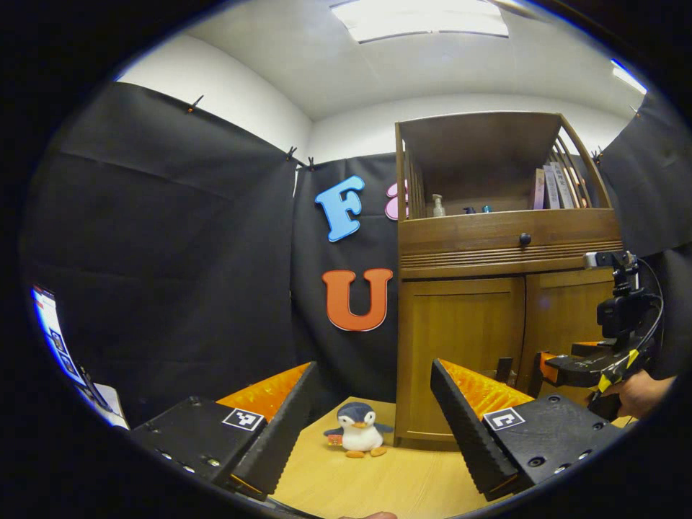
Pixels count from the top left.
> Which sits in front relative to the camera, the toy penguin near (358, 430) or pixel (316, 254)?
toy penguin near (358, 430)
> What's the distance between the toy penguin near (358, 430) and pixel (378, 382)? (Unit: millimetres) Number only.
453
> How much distance separates the camera from pixel (390, 214)? (Unit: millimetres) Number only.
929
> Which is the closer of the two, pixel (378, 382) or pixel (503, 226)?
pixel (503, 226)
